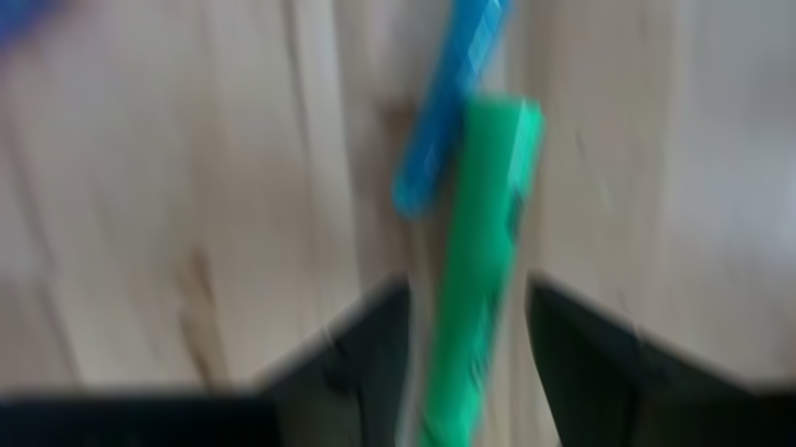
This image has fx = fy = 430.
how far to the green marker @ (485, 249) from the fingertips 0.012 metres
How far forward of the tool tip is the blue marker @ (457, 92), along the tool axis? 0.019 metres
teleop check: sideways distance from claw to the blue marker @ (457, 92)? 0.005 metres to the left
